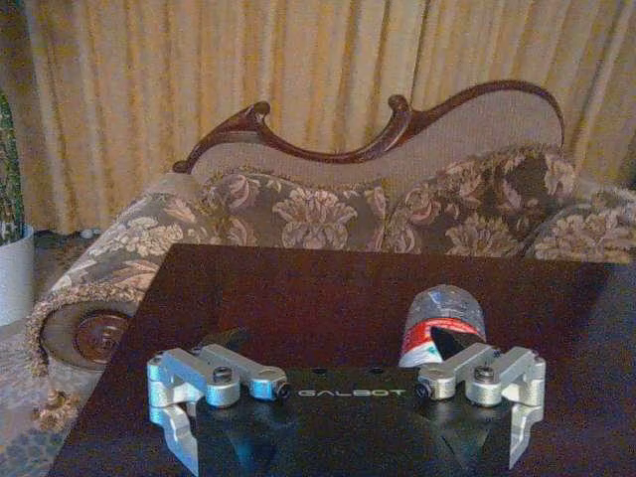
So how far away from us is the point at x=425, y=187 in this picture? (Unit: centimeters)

About 151.4 cm.

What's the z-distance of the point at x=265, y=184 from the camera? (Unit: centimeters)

About 141.2 cm.

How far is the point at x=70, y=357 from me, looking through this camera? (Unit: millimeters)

About 853 mm.

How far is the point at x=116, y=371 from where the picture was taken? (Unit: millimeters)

About 304 mm.

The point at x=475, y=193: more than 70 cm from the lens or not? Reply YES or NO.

YES.

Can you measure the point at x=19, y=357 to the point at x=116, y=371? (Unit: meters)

About 1.458 m.

